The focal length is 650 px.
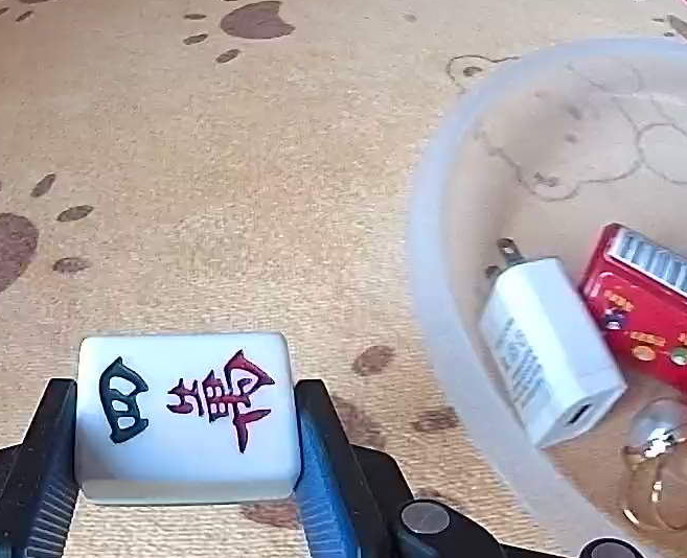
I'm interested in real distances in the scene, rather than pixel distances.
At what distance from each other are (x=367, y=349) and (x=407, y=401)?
0.069 feet

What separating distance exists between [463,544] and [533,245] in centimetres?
15.5

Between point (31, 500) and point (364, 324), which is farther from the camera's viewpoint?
point (364, 324)

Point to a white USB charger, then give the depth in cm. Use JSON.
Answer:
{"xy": [549, 366], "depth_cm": 15.6}

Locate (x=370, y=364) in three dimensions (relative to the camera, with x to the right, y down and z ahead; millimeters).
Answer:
(8, 25, 190)

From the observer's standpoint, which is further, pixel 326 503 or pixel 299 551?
pixel 299 551

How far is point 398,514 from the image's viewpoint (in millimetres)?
85

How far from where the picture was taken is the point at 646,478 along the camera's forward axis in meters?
0.151

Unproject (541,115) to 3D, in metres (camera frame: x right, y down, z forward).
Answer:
(0.087, -0.067, 0.262)

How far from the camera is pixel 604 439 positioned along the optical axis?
0.173 metres

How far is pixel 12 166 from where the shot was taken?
0.251m

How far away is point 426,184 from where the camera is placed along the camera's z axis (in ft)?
0.629

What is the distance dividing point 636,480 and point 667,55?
171 millimetres

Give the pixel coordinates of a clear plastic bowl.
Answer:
(438, 225)

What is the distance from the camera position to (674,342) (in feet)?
0.534

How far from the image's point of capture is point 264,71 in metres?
0.286

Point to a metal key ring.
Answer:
(680,470)

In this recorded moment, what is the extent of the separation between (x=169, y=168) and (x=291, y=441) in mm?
165

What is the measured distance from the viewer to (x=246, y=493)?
10.6 cm

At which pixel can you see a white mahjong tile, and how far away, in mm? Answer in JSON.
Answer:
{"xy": [184, 417], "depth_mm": 107}
